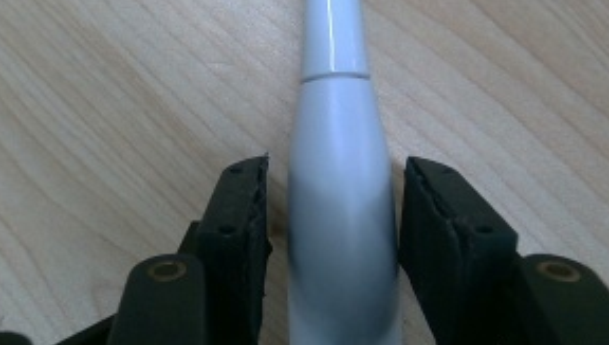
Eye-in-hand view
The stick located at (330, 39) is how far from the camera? Depth: 0.086 meters.
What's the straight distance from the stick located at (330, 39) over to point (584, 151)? 0.076 meters or so.
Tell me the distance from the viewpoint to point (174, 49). The camera is 0.115 meters from point (174, 49).
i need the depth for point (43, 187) Its depth is about 0.115 meters.
